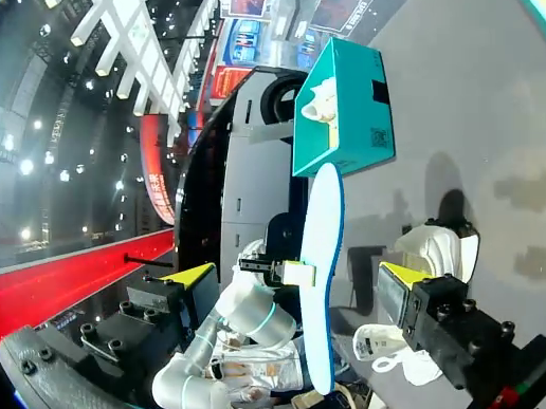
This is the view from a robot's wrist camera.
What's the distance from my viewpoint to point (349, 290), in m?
approx. 0.604 metres
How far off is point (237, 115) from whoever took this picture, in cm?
approx. 270.1 centimetres
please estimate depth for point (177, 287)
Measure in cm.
approx. 7.7 centimetres
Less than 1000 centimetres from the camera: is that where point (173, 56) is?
yes
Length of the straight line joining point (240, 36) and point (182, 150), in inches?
approx. 158.1 inches
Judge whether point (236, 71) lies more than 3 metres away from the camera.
yes
